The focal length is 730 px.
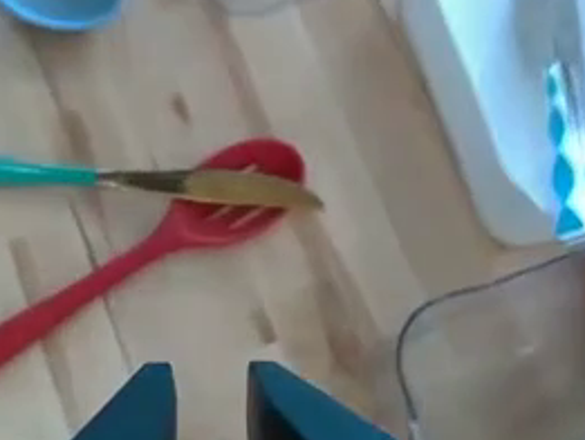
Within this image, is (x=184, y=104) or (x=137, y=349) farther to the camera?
(x=184, y=104)

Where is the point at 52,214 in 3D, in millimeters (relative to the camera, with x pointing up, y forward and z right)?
(4, 427, -144)

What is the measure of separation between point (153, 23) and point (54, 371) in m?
0.227

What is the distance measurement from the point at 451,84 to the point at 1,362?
0.301m

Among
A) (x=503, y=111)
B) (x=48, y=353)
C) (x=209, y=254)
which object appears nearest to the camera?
(x=48, y=353)

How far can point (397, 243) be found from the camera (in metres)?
0.453

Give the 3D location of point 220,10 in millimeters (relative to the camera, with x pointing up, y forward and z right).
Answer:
(133, 477, -47)

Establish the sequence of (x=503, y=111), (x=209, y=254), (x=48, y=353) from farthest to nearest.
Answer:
(x=503, y=111) → (x=209, y=254) → (x=48, y=353)

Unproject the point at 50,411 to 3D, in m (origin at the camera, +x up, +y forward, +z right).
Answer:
(-0.110, 0.397, -0.138)

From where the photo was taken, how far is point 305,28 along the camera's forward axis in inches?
18.97

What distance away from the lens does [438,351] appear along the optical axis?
439 mm

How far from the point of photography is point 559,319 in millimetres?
454

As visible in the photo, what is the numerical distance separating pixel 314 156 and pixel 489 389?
0.169 metres

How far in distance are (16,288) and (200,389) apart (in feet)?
0.407

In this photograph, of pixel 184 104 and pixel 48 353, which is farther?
pixel 184 104

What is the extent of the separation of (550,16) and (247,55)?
0.179m

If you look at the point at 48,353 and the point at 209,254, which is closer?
the point at 48,353

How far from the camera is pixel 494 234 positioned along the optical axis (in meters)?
0.456

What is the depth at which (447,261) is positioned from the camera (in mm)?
454

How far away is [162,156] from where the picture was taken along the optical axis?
44.7cm

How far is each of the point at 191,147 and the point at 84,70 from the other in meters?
0.085

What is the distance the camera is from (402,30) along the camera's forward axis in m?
0.490

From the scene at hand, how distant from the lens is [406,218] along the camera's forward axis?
45.8 centimetres
